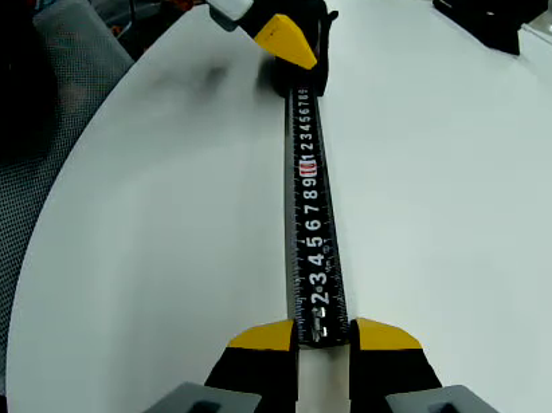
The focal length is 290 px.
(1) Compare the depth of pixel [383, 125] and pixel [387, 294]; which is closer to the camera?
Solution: pixel [387, 294]
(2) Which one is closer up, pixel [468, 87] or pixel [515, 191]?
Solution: pixel [515, 191]
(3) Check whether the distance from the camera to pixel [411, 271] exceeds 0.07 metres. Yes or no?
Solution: yes
